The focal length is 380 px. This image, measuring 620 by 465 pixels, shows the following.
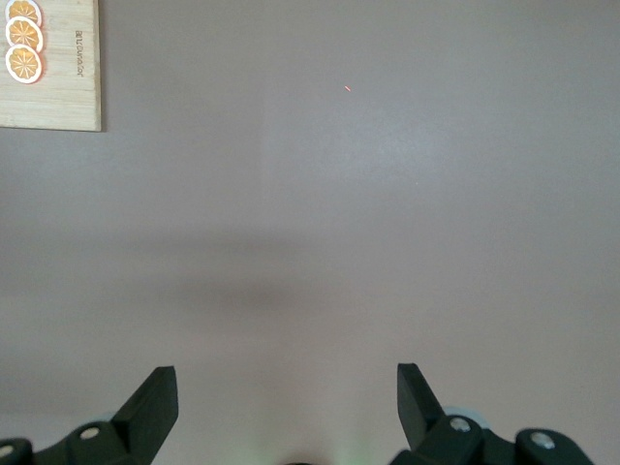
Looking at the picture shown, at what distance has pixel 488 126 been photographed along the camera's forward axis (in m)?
0.620

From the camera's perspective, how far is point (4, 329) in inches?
26.82

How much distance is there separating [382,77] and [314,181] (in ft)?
0.663

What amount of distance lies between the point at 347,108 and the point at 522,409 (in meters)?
0.633

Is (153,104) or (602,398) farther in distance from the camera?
(602,398)

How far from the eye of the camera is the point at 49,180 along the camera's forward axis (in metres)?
0.642

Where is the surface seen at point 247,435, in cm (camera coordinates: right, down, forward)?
(-12.3, 38.1, 70.4)

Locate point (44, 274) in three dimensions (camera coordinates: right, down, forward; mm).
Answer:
(-482, 73, 666)

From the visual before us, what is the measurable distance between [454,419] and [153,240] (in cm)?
63.7

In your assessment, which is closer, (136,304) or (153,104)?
(153,104)

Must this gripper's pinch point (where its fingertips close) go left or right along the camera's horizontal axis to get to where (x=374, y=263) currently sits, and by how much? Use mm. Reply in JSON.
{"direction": "right", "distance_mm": 119}

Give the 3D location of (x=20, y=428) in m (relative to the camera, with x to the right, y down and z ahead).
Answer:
(-0.554, 0.370, 0.708)

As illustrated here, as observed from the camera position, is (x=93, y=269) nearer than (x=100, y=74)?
No

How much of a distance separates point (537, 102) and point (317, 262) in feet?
1.485

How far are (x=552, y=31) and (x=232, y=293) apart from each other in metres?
0.687

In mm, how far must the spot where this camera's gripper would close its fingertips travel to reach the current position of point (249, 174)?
509

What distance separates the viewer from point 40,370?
692 millimetres

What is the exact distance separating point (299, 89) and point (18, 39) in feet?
1.491

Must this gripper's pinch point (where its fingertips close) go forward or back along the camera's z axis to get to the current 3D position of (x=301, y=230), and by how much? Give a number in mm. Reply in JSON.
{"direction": "forward", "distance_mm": 486}

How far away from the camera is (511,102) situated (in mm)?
614

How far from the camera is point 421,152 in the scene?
0.628 m

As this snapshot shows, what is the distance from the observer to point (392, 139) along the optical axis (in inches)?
24.64

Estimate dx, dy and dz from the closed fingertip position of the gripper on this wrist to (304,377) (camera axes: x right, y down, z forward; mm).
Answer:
(-3, 203, 523)

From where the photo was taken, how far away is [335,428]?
70.0 cm

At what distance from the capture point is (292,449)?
27.85 inches
